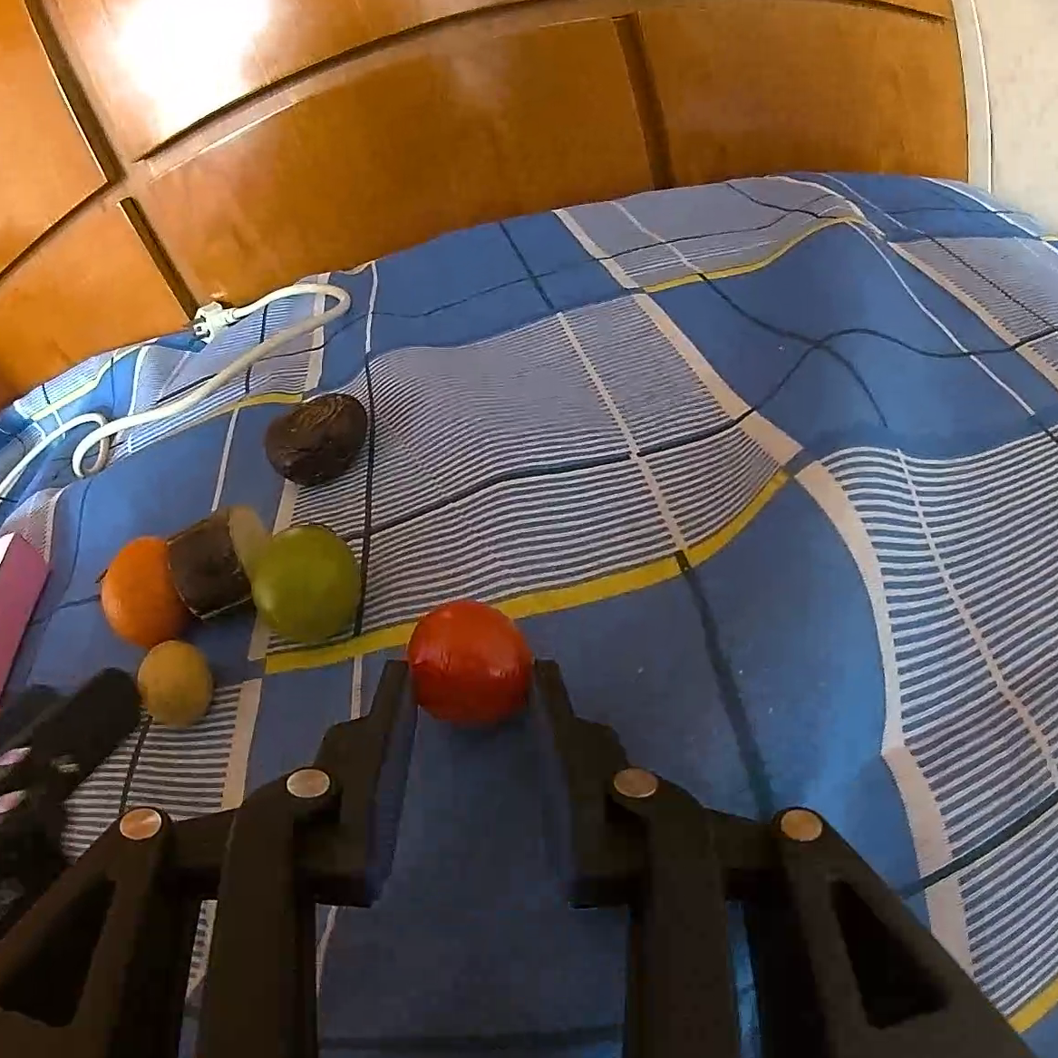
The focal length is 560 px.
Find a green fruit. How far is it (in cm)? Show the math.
Location: (307, 576)
Opposite edges: (280, 532), (332, 636)
Span in pixels = √((332 − 280)² + (636 − 532)²) = 116 px
True span ≈ 3.3 cm
Depth = focal length × true span ÷ span in pixels = 560 × 3.3 ÷ 116 = 15.9 cm
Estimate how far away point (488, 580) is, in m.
0.155
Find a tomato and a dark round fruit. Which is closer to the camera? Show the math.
Tomato: at (469, 657), depth ≈ 11.4 cm
Dark round fruit: at (317, 441), depth ≈ 20.6 cm
Comparison: 11.4 < 20.6
Closer: tomato
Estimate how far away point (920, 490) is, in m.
0.124
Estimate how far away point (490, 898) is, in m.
0.095
